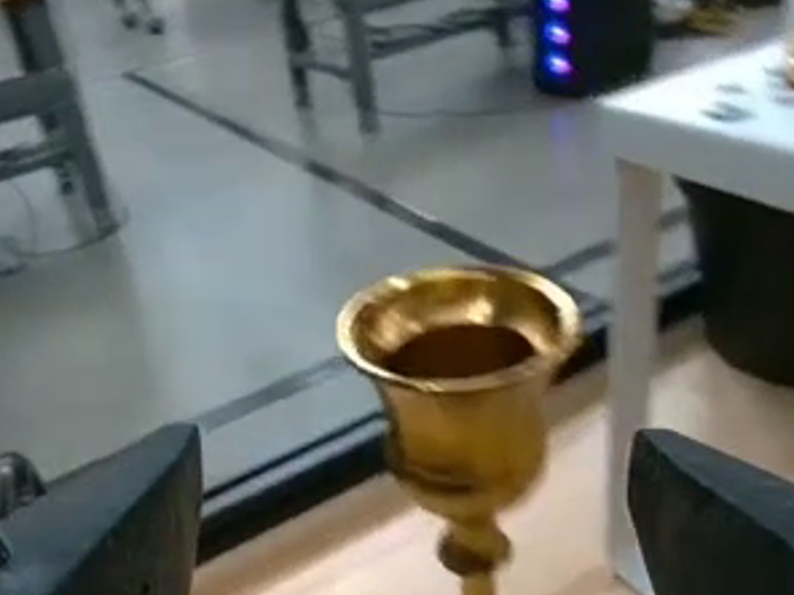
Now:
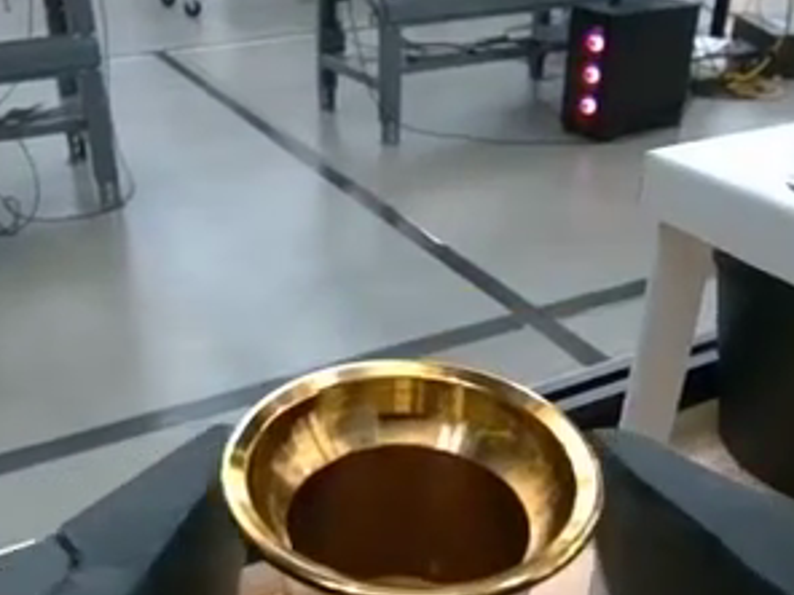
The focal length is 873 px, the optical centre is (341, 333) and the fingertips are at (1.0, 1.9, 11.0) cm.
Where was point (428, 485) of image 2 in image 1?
[471, 341]
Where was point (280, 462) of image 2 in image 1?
[374, 335]
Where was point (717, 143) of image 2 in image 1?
[653, 87]
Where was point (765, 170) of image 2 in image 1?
[690, 104]
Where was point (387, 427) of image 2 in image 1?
[441, 309]
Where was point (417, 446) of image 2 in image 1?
[461, 322]
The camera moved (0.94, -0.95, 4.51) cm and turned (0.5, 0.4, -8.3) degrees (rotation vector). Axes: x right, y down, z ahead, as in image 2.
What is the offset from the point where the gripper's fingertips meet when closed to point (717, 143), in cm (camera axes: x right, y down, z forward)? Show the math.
Same point in image 1: (653, 87)
Lens distortion: small
Corrected for the turn = (653, 87) rotated by (-0.5, -0.4, 8.3) degrees = (677, 143)
Parallax in x = 677 − 717 = -40 px
Pixels from centre = 677 − 341 = 336 px
Depth = (focal length × move right − pixels from centre × move ahead) / parallax = (873 × 0.94 − 336 × 4.51) / (-40) = (820.62 − 1515.36) / (-40) = -694.74 / (-40) = 17.4 cm
Right of the camera = (x − centre x) × depth / focal length = (717 − 341) × 17.4 / 873 = 7.5 cm
Down from the camera = (y − centre y) × depth / focal length = (143 − 333) × 17.4 / 873 = -3.8 cm
From the fingertips = (right, down, depth) − fingertips = (7.5, -3.8, 17.4) − (1.0, 1.9, 11.0) = (6.5, -5.7, 6.4) cm
If I closed now, would that point be between the fingertips? no
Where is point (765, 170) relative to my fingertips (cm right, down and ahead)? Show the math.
Same point in image 1: (690, 104)
Lens distortion: small
Corrected for the turn = (690, 104) rotated by (-0.5, -0.4, 8.3) degrees = (711, 165)
Parallax in x = 711 − 765 = -54 px
Pixels from centre = 711 − 341 = 370 px
Depth = (focal length × move right − pixels from centre × move ahead) / parallax = (873 × 0.94 − 370 × 4.51) / (-54) = (820.62 − 1668.7) / (-54) = -848.08 / (-54) = 15.7 cm
Right of the camera = (x − centre x) × depth / focal length = (765 − 341) × 15.7 / 873 = 7.6 cm
Down from the camera = (y − centre y) × depth / focal length = (170 − 333) × 15.7 / 873 = -2.9 cm
From the fingertips = (right, down, depth) − fingertips = (7.6, -2.9, 15.7) − (1.0, 1.9, 11.0) = (6.6, -4.8, 4.7) cm
If I closed now, would that point be between the fingertips? no
